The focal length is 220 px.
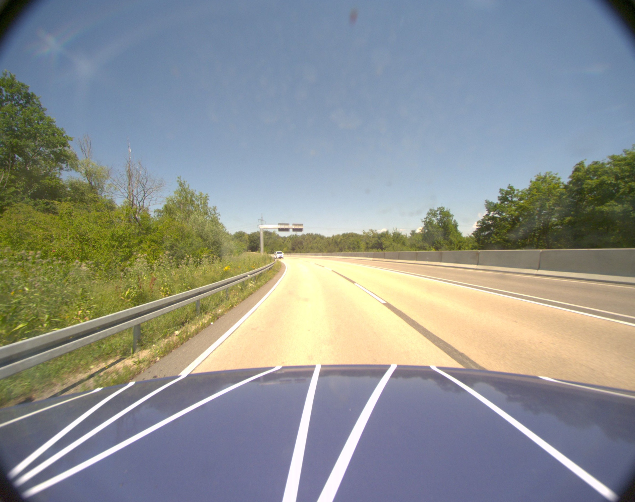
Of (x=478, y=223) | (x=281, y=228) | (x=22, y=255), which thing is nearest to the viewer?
(x=22, y=255)

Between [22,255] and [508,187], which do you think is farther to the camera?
[508,187]

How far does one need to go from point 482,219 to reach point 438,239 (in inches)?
265

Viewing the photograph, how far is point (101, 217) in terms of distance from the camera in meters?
15.3

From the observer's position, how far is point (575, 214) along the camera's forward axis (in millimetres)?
16406

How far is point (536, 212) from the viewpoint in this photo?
20503 mm

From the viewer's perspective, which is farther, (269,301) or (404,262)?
(404,262)

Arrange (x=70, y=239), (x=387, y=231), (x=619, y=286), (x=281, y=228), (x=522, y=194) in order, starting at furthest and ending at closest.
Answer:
1. (x=281, y=228)
2. (x=387, y=231)
3. (x=522, y=194)
4. (x=70, y=239)
5. (x=619, y=286)

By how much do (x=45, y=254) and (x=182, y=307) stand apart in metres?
10.8

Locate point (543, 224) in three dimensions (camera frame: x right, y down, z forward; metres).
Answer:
(19.70, -2.53, 19.53)

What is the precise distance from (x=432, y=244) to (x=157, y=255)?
32630 millimetres

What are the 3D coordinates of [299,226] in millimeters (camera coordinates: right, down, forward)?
(-4563, -6391, 53671)

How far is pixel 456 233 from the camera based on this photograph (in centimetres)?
3197

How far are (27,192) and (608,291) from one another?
1122 inches

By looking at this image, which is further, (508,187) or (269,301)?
(508,187)

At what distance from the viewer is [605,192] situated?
41.9ft

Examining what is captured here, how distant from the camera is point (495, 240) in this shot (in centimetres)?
2308

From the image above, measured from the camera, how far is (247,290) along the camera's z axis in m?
8.80

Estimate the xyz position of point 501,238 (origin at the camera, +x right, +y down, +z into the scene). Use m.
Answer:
(18.10, -1.47, 22.06)

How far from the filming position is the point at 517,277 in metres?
10.3

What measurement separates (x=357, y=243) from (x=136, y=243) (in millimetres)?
50638

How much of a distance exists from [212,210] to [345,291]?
2771 centimetres

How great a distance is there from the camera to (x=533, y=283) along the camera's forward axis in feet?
28.7
